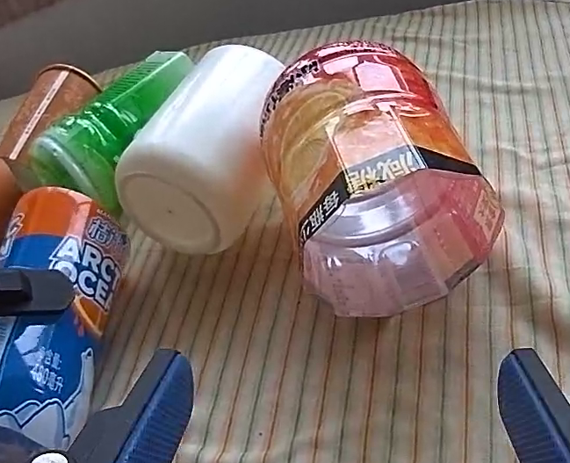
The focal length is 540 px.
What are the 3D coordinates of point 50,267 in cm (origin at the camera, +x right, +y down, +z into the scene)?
(-10.7, 1.7, 23.0)

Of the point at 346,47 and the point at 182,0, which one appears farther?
the point at 182,0

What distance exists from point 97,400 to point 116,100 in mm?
180

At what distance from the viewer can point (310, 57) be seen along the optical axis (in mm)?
231

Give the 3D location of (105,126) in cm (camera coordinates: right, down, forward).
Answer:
(-10.9, -6.2, 31.2)

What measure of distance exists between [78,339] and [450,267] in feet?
0.53

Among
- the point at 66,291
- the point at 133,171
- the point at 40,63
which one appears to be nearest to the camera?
the point at 66,291

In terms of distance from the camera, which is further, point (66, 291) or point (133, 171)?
point (133, 171)

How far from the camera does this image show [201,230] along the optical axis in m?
0.26

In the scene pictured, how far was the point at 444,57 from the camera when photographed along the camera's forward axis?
0.36 m

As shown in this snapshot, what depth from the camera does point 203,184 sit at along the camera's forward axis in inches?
9.51

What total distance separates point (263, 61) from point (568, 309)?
0.648ft

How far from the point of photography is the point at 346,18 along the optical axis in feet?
1.76

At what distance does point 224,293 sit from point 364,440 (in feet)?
0.34

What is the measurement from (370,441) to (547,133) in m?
0.20

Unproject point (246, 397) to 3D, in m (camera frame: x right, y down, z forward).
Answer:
(-0.017, 0.070, 0.221)

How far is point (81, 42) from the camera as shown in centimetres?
61.6

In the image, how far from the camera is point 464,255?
209mm

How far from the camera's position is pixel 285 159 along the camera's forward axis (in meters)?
0.22

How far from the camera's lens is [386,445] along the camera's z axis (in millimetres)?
188

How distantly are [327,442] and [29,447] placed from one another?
12.0 cm

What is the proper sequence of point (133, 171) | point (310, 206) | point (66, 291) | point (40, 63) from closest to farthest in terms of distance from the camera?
point (310, 206) < point (66, 291) < point (133, 171) < point (40, 63)
